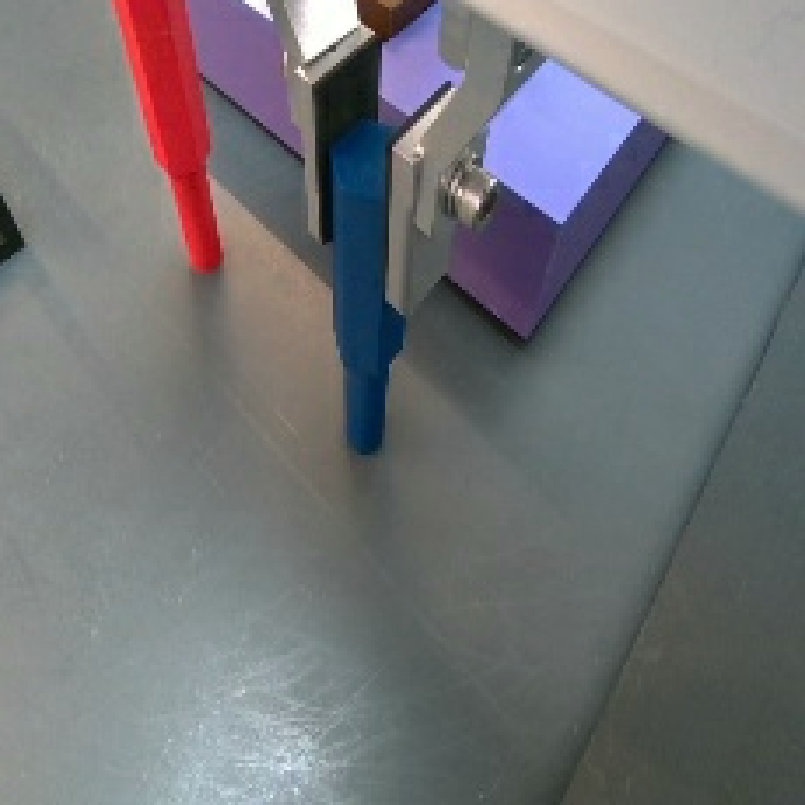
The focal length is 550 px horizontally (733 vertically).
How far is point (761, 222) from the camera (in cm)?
26.0
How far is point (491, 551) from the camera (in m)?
0.190
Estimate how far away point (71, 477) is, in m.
0.204
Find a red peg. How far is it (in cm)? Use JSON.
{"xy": [169, 120], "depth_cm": 19.4}
